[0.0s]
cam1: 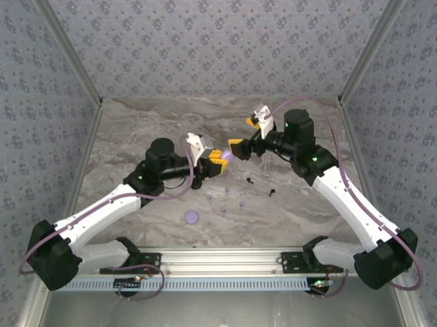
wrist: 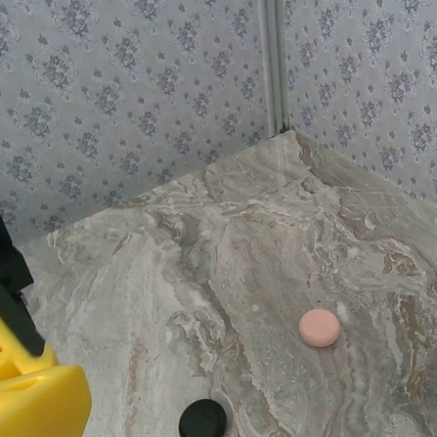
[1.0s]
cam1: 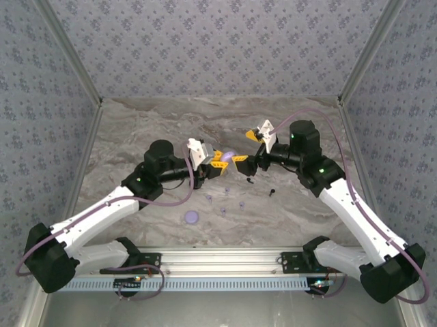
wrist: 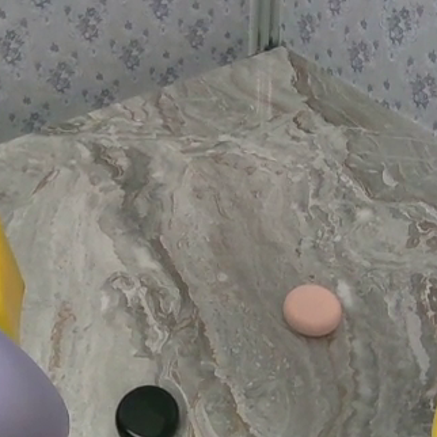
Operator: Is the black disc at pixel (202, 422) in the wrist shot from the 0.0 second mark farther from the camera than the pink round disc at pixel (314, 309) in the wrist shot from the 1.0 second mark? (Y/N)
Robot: N
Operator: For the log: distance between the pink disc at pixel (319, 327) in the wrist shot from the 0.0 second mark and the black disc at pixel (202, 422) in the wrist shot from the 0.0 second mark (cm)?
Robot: ~16.7 cm
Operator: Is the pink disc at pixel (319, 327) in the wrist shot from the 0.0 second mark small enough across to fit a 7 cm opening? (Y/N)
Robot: Y
